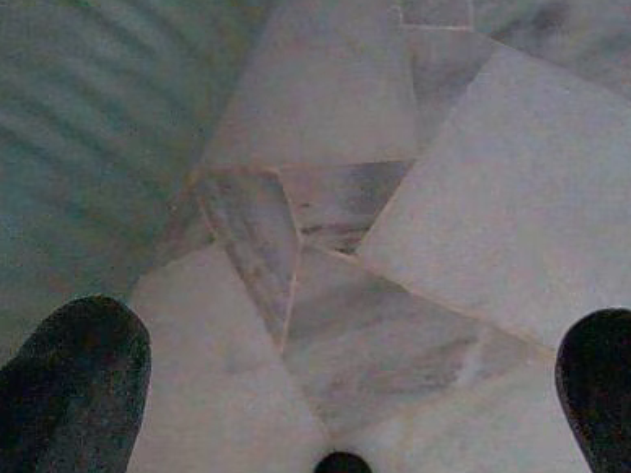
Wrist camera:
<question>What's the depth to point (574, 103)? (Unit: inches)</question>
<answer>29</answer>
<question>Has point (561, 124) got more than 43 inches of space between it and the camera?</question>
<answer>no</answer>
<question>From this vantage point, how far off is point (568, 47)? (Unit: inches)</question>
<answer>30</answer>
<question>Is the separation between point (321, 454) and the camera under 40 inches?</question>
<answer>yes</answer>
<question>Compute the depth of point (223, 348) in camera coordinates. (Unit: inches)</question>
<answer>27</answer>
